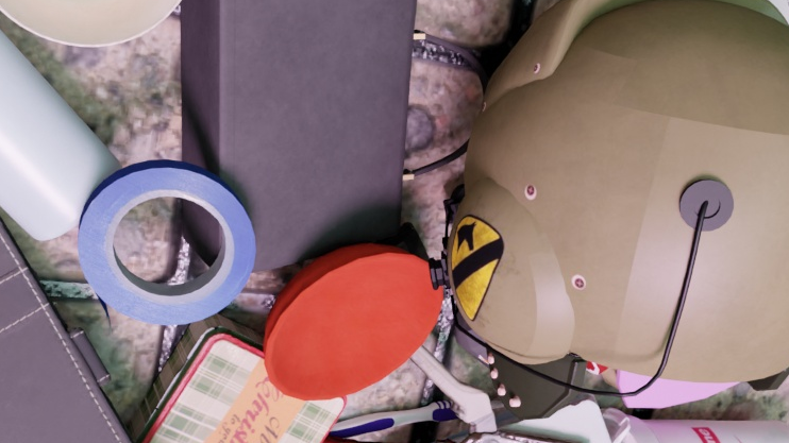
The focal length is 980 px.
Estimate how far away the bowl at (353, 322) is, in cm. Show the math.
Edge pixels: (265, 321), (437, 321)
Physical span ≈ 10.7 cm
Apparent span = 437 − 265 = 172 px
Depth = focal length × physical span / apparent span = 980 × 10.7 / 172 = 61.0 cm
